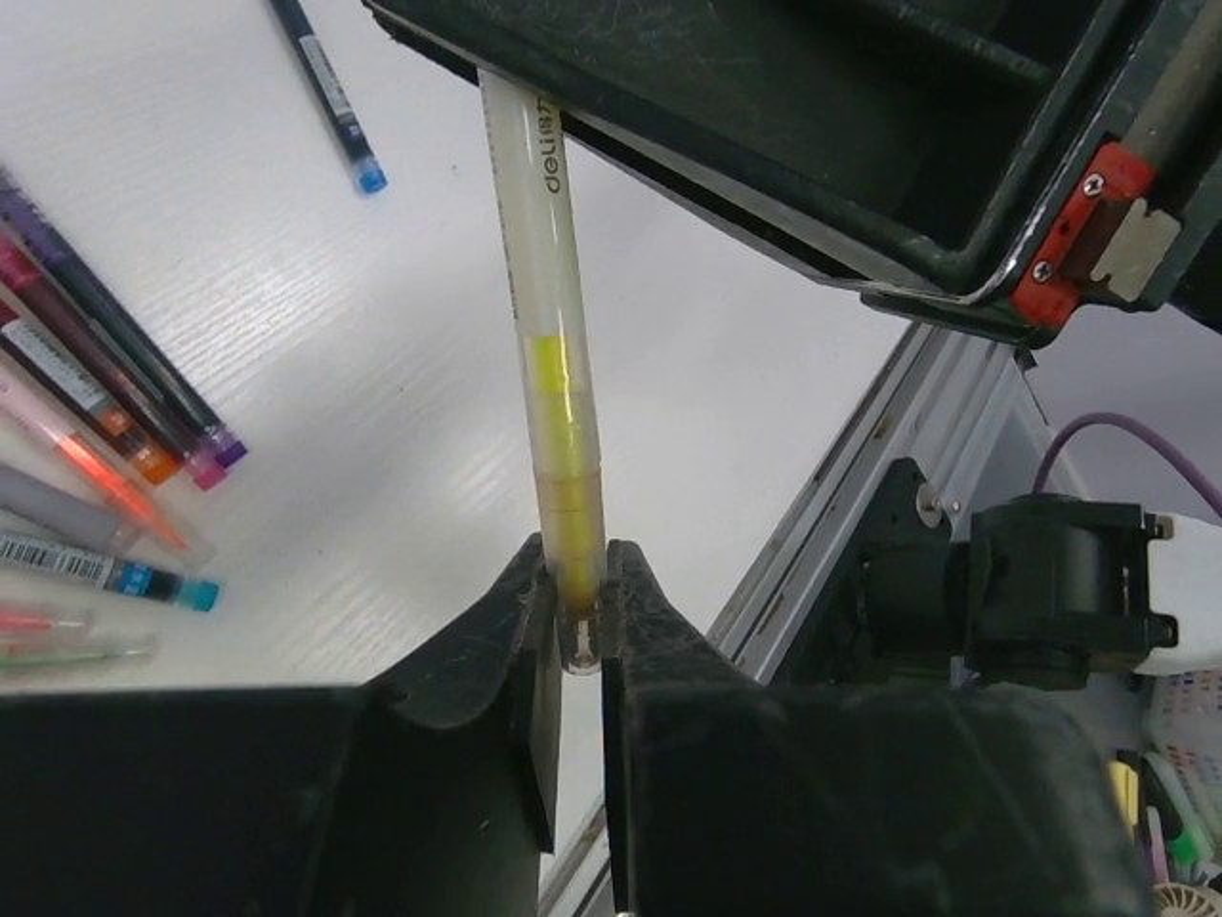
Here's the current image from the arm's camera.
Q: Could you check which is nearer to the camera, the yellow highlighter at (524, 123) or the blue pen at (367, 167)?
A: yellow highlighter
Q: How far is it from the yellow highlighter at (524, 123) over to the blue pen at (367, 167), in inches?
A: 8.6
Q: longest dimension the yellow highlighter at (524, 123)
[inches]
A: 3.4
